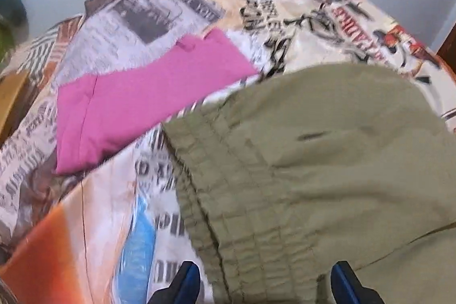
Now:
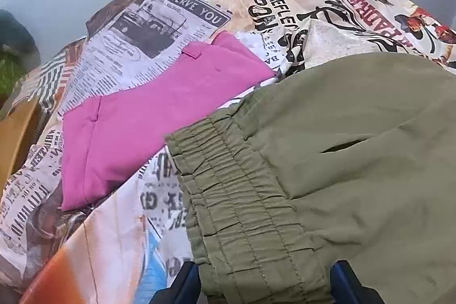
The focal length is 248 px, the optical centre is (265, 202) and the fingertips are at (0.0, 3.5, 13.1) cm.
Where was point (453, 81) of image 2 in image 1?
[410, 91]
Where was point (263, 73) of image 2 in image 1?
[248, 71]
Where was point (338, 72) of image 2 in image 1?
[313, 77]
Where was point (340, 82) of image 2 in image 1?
[314, 85]
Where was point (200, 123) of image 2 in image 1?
[191, 110]
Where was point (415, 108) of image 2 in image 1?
[372, 112]
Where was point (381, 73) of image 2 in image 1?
[349, 80]
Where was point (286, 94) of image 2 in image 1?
[265, 91]
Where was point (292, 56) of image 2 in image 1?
[274, 59]
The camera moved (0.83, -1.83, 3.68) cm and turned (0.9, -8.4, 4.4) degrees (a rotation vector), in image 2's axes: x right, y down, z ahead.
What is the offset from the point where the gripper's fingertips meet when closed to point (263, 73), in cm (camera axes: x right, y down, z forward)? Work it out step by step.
Same point in image 1: (248, 71)
Lens distortion: too large to triangulate
Depth ~ 20.3 cm
Right of the camera ~ -0.1 cm
Down from the camera ~ -11.8 cm
Offset = (right, down, depth) - fingertips = (-0.1, -11.8, 20.3) - (0.0, 3.5, 13.1) = (-0.1, -15.3, 7.2) cm
Would the fingertips close on that exact spot? no
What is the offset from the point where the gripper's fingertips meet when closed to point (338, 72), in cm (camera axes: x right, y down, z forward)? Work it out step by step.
Same point in image 1: (313, 77)
Lens distortion: too large to triangulate
Depth ~ 18.4 cm
Right of the camera ~ 6.2 cm
Down from the camera ~ -11.1 cm
Offset = (right, down, depth) - fingertips = (6.2, -11.1, 18.4) - (0.0, 3.5, 13.1) = (6.2, -14.6, 5.3) cm
Would the fingertips close on that exact spot? no
